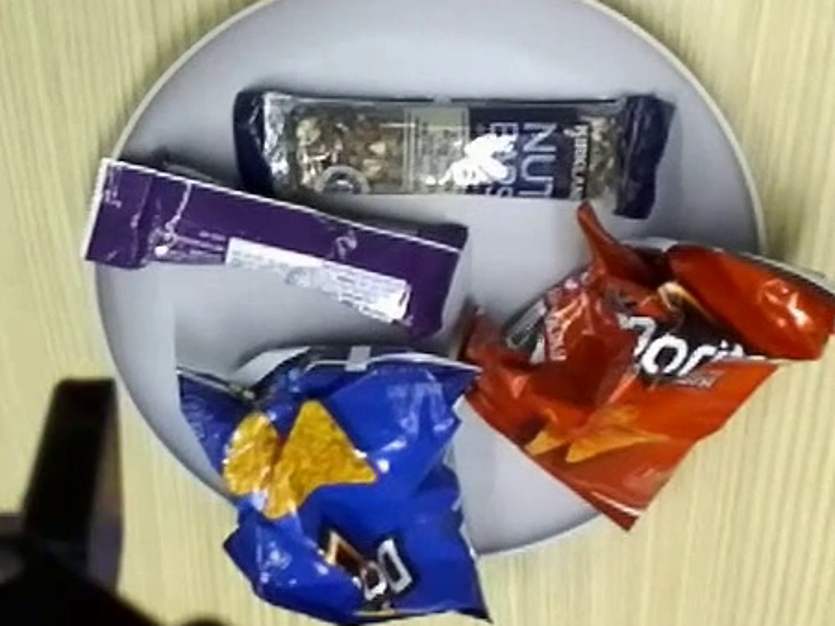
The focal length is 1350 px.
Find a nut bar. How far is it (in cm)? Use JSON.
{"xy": [321, 145], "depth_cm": 51.3}
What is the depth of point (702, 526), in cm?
59.0
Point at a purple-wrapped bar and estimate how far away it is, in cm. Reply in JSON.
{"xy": [165, 219], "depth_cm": 52.3}
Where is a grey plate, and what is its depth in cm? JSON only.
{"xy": [395, 30], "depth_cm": 50.8}
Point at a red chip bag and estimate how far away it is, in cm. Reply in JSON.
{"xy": [658, 336], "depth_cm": 46.0}
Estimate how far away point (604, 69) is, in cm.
50.4
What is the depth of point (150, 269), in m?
0.562
